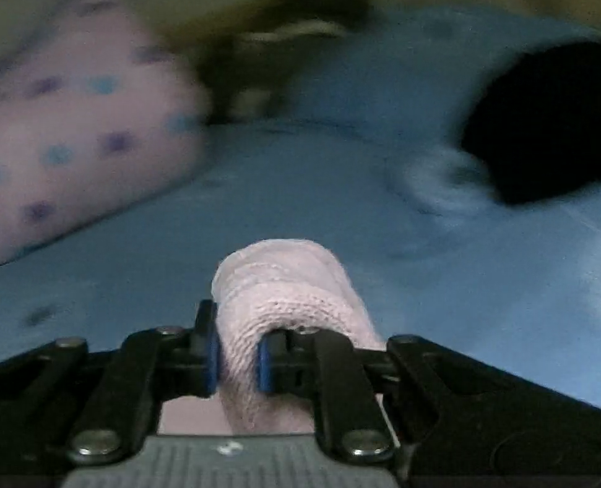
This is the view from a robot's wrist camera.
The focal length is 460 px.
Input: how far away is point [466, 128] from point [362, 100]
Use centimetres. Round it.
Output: 27
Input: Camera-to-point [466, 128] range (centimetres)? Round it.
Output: 48
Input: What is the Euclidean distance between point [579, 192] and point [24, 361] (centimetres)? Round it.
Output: 48
